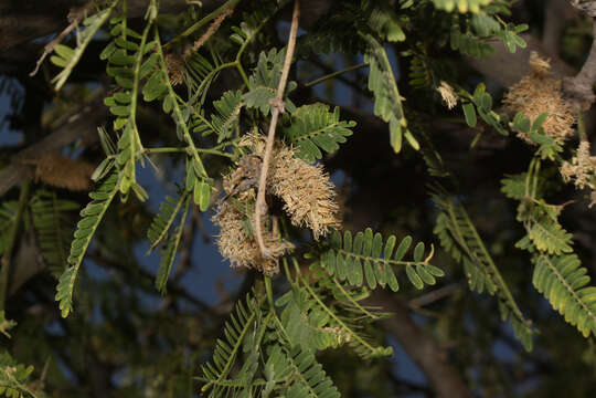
The estimated distance from the fuzzy flower cluster near 286,187 to the green twig near 184,150 is 2 inches.
Measured across, the fuzzy flower cluster near 286,187 comes to 2 inches.
